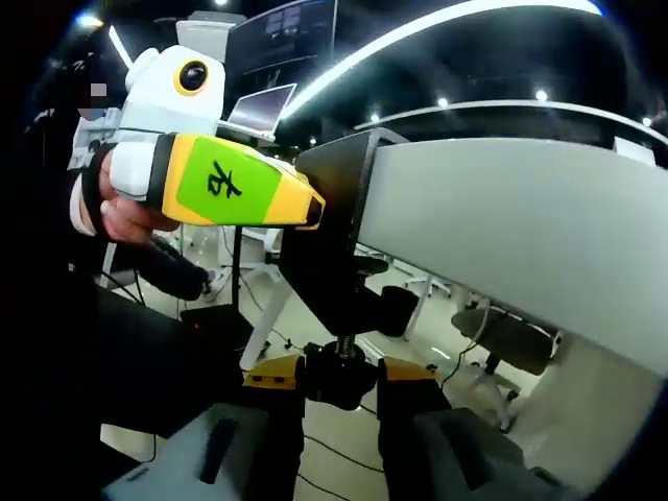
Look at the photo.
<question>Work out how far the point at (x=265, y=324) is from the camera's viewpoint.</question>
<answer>0.73 m</answer>
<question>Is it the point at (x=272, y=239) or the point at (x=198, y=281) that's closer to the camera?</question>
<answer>the point at (x=198, y=281)</answer>
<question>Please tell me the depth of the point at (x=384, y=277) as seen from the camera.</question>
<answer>2.84 m</answer>
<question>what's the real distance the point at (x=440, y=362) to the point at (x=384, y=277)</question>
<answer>1.76 m</answer>
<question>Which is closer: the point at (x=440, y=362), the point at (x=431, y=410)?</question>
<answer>the point at (x=431, y=410)</answer>
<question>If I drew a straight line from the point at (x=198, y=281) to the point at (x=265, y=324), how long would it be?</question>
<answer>0.68 m</answer>
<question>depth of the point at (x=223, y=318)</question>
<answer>0.98 m</answer>
